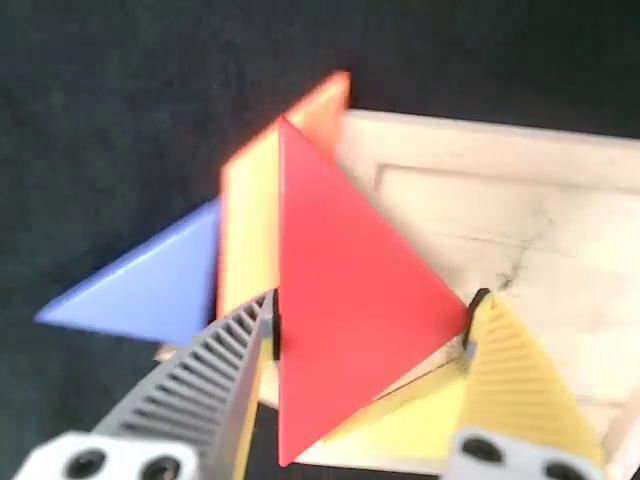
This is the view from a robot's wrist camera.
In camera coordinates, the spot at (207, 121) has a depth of 110 mm.
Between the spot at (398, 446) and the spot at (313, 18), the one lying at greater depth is the spot at (398, 446).
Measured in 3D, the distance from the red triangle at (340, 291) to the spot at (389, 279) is 13 mm.
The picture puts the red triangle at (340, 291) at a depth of 111 mm.
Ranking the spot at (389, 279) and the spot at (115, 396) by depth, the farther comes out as the spot at (115, 396).
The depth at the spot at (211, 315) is 133 mm.
